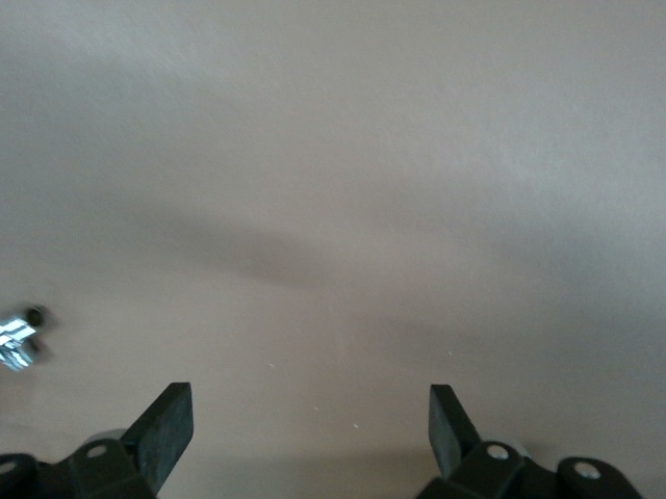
[request] Does point x=529, y=193 fall at a range of less than 40 cm from the camera? Reply YES or NO.
[reply] YES.
[request] does point x=408, y=457 sit closer to the lens than point x=32, y=222 does
Reply YES or NO.
[reply] NO.
[request] Tell me the distance from the viewpoint to point x=70, y=157.
[reply] Approximately 26.0 cm.
[request] distance camera point x=350, y=414
[reply] That's 32.0 cm.
[request] Taking 20 cm as the threshold, is point x=252, y=277 beyond it from the camera? Reply YES or NO.
[reply] YES.
[request] quick q: point x=582, y=110 under 50 cm from the cam? Reply YES or NO.
[reply] YES.
[request] Calculate the distance from point x=70, y=157 to point x=350, y=414.
[reply] Close to 27.2 cm.
